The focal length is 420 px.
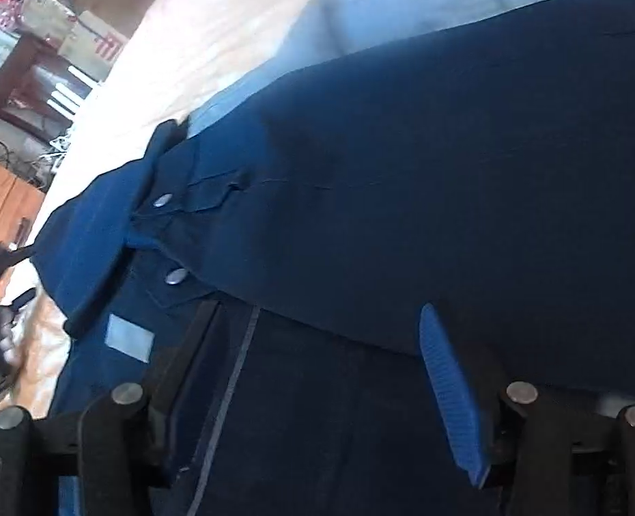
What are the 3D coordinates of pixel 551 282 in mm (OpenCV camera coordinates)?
(83, 10, 134)

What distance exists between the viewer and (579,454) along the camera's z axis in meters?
0.064

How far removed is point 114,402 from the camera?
0.243ft

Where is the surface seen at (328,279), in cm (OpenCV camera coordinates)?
(0.5, 1.0, 20.2)

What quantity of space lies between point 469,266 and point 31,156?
6.018 ft

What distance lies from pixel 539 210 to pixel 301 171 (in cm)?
13.7

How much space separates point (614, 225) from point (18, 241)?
1534 millimetres

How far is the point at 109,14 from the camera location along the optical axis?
142.2 cm

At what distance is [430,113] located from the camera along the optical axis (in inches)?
7.64

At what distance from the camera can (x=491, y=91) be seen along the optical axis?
17.6 cm

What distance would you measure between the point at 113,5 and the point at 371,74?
1799 mm

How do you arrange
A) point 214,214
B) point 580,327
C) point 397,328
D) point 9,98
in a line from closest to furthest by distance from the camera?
point 580,327
point 397,328
point 214,214
point 9,98

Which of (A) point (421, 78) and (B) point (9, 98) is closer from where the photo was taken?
(A) point (421, 78)

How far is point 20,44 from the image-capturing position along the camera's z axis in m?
1.348

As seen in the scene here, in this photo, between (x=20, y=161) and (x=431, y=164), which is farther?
(x=20, y=161)

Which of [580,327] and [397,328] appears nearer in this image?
[580,327]

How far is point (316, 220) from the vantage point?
0.220 meters

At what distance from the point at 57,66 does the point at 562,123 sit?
195.7 centimetres

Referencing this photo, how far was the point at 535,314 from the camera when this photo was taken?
0.438ft

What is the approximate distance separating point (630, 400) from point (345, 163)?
17.5 cm

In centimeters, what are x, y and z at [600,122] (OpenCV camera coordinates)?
(11.6, -5.3, 13.8)

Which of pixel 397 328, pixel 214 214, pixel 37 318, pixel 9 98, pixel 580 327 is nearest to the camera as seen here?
pixel 580 327

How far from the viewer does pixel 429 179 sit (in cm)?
18.2
